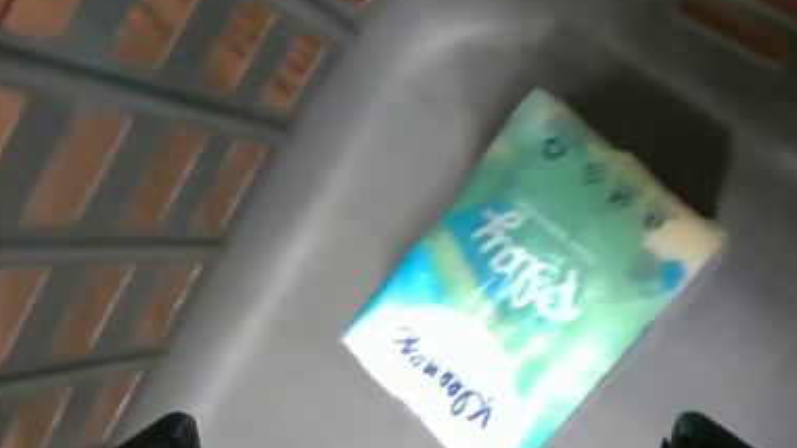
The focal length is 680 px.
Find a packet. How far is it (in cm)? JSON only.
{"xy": [561, 252], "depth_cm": 14.1}
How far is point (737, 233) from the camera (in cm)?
16.0
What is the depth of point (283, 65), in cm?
15.9
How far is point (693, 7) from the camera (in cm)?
13.9
